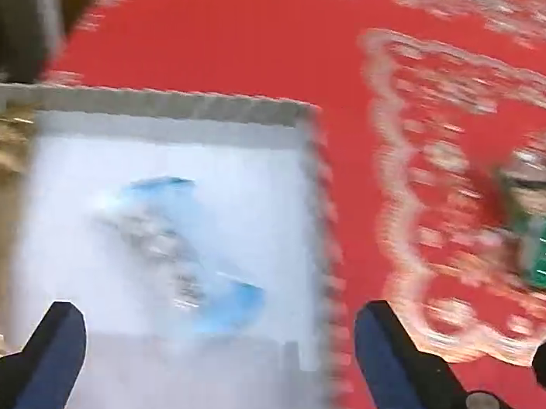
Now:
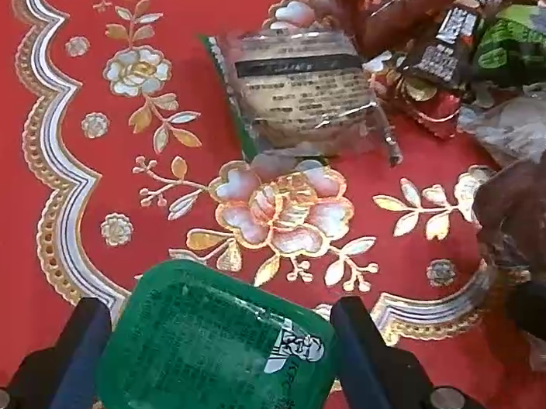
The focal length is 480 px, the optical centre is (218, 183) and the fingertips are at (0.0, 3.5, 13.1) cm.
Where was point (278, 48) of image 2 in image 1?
[532, 173]
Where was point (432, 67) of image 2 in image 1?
out of view
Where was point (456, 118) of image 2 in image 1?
out of view
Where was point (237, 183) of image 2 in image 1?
[491, 239]
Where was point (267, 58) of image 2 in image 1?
[527, 179]
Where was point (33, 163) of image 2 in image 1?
[379, 180]
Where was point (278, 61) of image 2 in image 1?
[533, 182]
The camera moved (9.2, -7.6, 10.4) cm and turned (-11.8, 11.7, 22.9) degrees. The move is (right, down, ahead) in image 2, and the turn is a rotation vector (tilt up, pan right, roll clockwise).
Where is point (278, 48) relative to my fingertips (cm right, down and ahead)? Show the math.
Match in image 1: (532, 173)
Lens distortion: too large to triangulate
Depth ~ 17.2 cm
Right of the camera ~ 2.2 cm
Down from the camera ~ -5.0 cm
From the fingertips = (right, down, depth) - fingertips = (2.2, -5.0, 17.2) - (0.0, 3.5, 13.1) = (2.2, -8.5, 4.1) cm
Between the fingers? no
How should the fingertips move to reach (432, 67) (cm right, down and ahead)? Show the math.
Match in image 1: out of view, so can't triangulate
Depth ~ 16.9 cm
Right of the camera ~ 8.3 cm
Down from the camera ~ -4.5 cm
From the fingertips = (right, down, depth) - fingertips = (8.3, -4.5, 16.9) - (0.0, 3.5, 13.1) = (8.3, -8.0, 3.8) cm
Between the fingers? no
